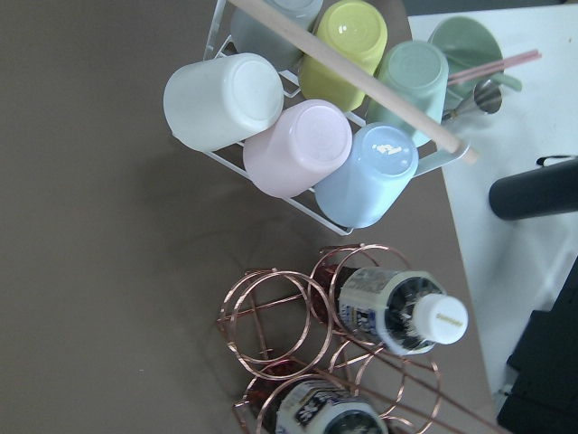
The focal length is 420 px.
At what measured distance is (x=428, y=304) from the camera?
281 mm

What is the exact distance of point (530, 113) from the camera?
2.408ft

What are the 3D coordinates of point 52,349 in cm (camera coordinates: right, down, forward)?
(-22.7, 12.4, 40.1)

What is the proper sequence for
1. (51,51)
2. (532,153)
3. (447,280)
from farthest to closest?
(532,153), (447,280), (51,51)

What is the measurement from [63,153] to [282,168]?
254 millimetres

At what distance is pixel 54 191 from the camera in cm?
42.0

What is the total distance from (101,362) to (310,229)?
25.0 centimetres

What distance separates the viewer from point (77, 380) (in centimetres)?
40.2

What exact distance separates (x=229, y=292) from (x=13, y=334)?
20.7 cm

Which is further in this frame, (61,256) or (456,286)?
(456,286)

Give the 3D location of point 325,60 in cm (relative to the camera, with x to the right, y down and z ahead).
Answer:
(2.4, -10.5, 27.8)

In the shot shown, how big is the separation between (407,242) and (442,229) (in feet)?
0.16

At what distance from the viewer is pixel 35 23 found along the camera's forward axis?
1.434ft

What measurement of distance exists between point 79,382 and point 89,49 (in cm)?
34.0

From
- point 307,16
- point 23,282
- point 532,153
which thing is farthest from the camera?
point 532,153

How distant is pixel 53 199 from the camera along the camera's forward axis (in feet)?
1.37

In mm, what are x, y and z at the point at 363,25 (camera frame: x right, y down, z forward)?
(57, -149, 323)

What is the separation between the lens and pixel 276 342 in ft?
1.47

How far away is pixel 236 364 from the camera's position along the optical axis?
435 mm

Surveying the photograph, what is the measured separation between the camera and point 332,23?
318mm

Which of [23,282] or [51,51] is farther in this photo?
[51,51]

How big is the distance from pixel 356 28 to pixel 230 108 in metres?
0.12
